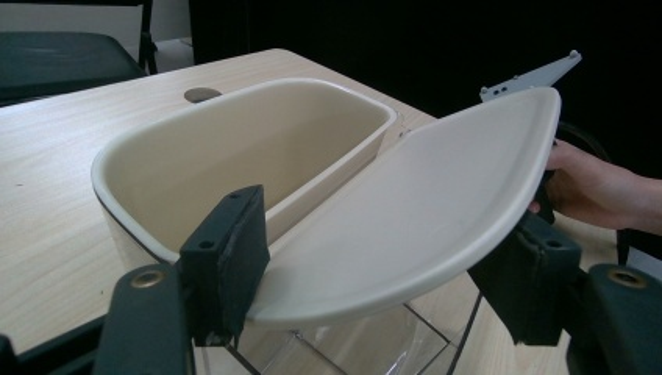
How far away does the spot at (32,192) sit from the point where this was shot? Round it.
28 centimeters

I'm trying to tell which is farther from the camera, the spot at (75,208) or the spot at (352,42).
the spot at (352,42)

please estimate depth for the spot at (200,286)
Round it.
7 centimeters

